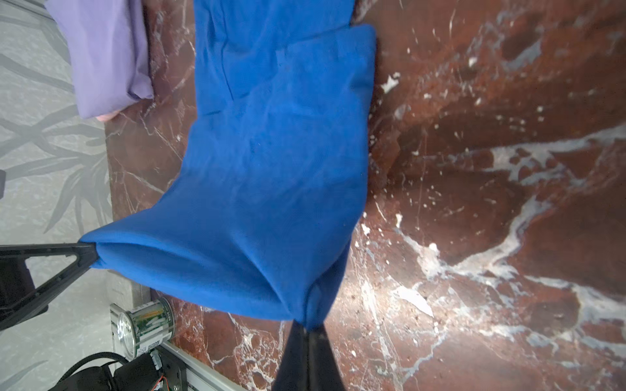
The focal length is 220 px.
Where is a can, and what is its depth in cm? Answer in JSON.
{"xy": [146, 323], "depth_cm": 37.1}
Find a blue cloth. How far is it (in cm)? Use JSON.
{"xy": [292, 168], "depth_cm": 20.2}
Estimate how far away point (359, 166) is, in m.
0.175
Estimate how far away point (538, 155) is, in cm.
12.9
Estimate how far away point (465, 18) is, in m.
0.144
